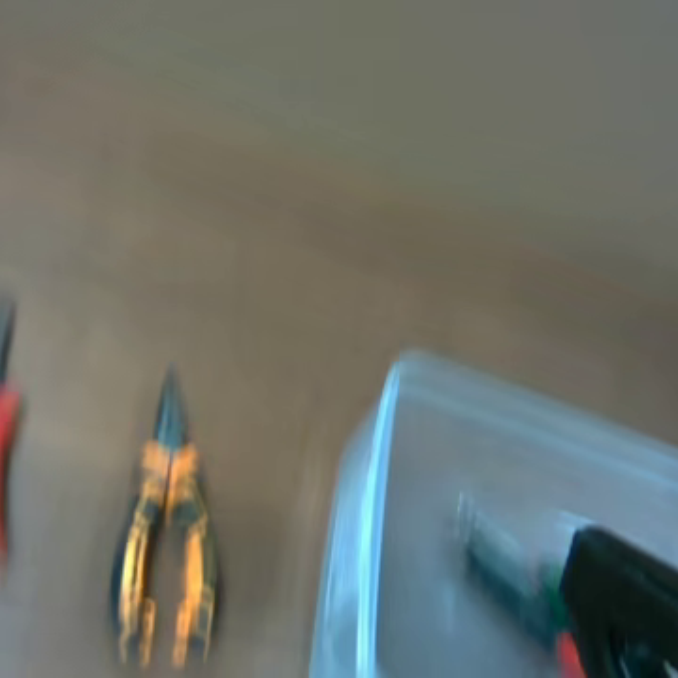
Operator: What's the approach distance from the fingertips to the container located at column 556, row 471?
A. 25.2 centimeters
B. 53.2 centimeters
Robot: A.
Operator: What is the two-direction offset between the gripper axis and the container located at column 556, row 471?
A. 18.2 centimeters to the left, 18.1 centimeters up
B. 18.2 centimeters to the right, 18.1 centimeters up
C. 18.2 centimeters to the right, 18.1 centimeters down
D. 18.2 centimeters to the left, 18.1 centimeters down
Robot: C.
